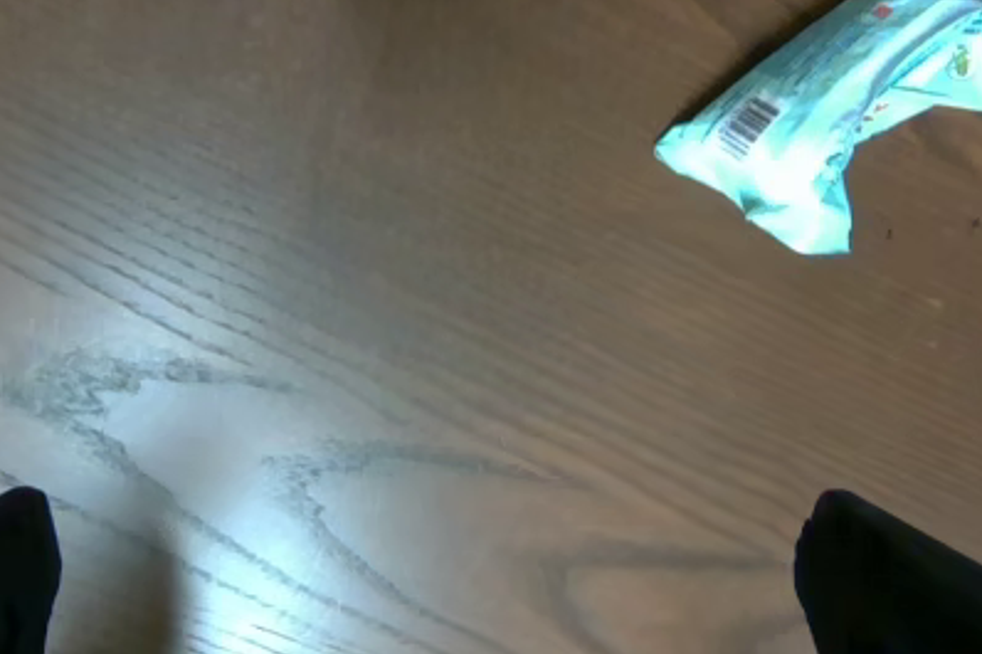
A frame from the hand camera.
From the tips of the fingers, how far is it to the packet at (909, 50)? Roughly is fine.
25 centimeters, roughly.

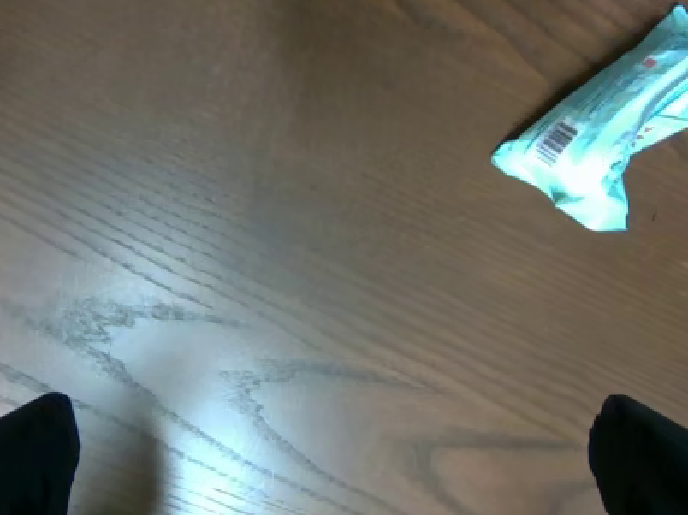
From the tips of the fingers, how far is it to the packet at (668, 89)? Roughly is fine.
25 centimeters, roughly.

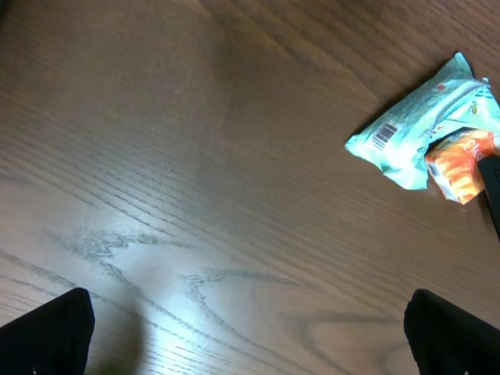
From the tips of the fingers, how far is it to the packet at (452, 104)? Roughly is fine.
25 centimeters, roughly.

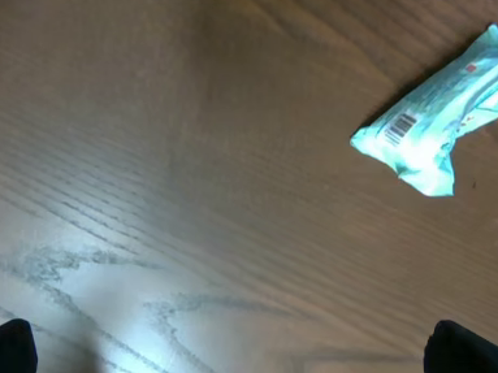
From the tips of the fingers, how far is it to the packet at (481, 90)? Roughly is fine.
25 centimeters, roughly.

